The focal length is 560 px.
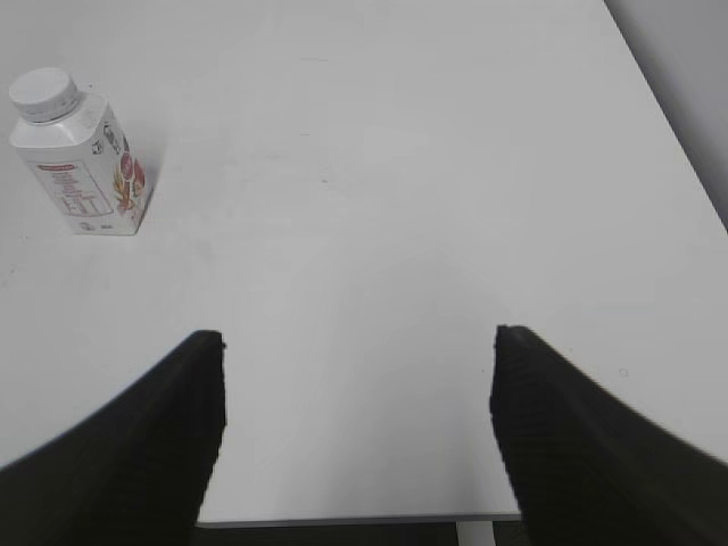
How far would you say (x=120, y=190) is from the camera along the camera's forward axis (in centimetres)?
41.8

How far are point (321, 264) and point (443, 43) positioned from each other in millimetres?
313

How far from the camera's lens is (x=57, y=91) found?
0.359 m

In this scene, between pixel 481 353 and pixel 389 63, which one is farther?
pixel 389 63

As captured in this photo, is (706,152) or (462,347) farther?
(706,152)

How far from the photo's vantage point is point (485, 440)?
345 mm

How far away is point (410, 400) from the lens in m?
0.361

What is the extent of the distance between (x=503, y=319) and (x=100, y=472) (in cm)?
35.1

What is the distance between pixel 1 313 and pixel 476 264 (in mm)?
348

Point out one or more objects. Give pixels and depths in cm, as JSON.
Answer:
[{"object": "bottle", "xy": [88, 171], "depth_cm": 39.0}]

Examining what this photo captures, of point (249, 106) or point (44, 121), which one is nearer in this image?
point (44, 121)

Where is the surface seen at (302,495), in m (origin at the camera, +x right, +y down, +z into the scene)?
(-0.038, 0.142, 0.328)

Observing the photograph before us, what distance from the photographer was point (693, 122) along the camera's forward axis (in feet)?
1.752

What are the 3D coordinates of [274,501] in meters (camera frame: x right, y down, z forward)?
(-0.053, 0.145, 0.326)

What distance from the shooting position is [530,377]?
9.9cm

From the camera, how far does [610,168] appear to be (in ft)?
1.585

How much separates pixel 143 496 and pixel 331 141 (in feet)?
1.485

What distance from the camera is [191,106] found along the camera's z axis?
546 mm
